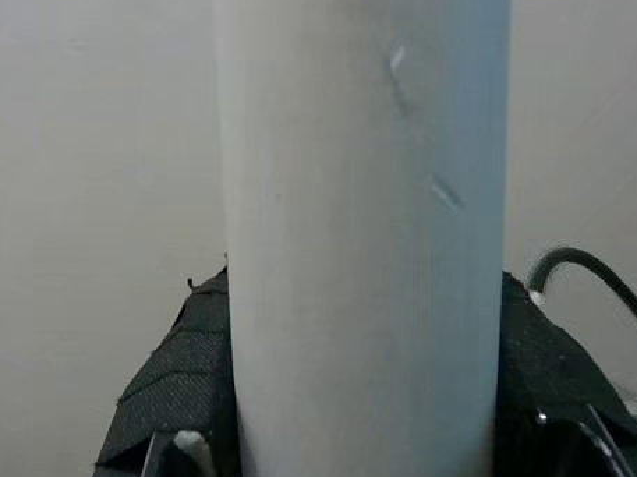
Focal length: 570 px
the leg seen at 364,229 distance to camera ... 0.057 m
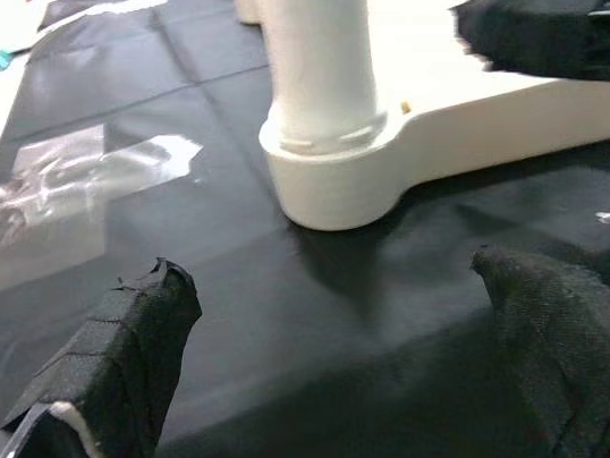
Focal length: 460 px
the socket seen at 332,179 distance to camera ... 0.170 m
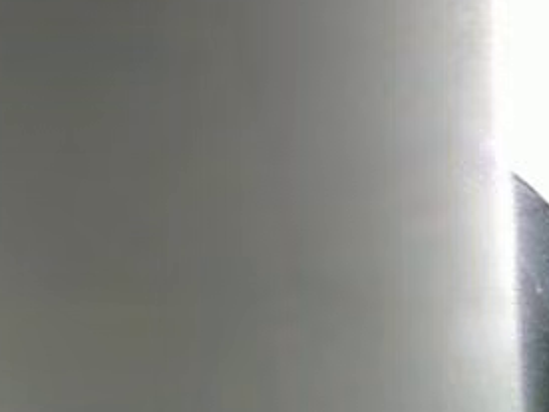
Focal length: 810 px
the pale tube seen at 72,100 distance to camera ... 0.044 m
